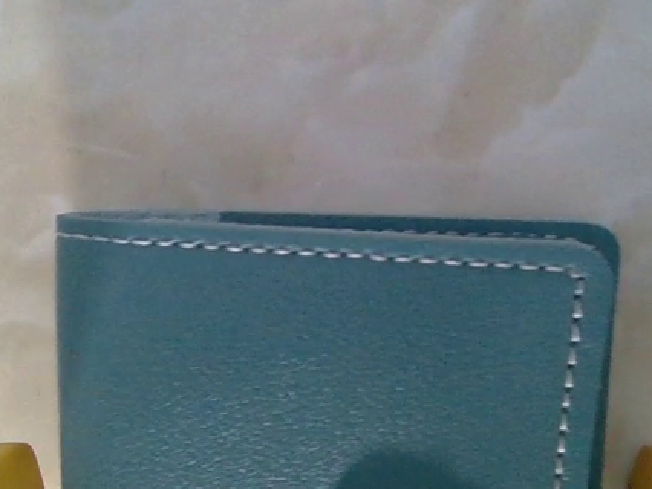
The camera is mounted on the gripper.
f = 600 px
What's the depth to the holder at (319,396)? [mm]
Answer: 76 mm.
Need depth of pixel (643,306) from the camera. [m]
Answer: 0.088 m.
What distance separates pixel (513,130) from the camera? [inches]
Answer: 3.4 in.
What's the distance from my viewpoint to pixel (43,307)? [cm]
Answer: 10.0 cm.
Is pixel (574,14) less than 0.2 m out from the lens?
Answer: Yes.
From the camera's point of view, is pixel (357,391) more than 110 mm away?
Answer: No.
